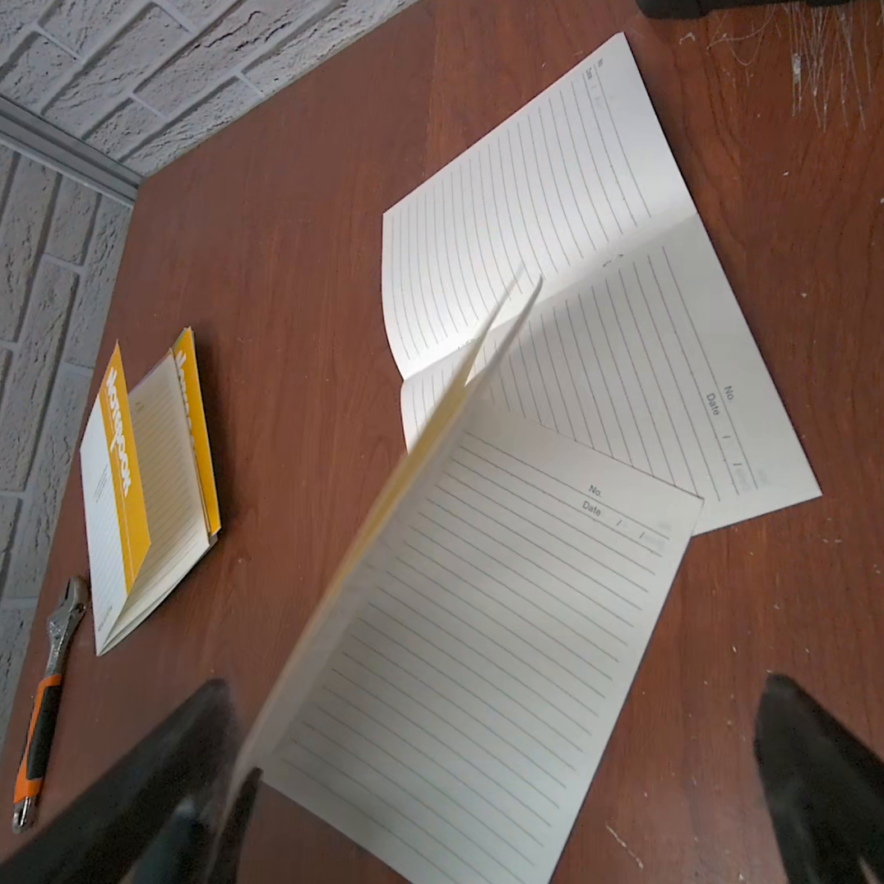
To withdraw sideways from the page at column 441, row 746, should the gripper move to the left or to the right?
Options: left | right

right

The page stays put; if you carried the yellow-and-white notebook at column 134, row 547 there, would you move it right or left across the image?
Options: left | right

right

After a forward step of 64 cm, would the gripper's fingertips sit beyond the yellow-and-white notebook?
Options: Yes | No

Yes

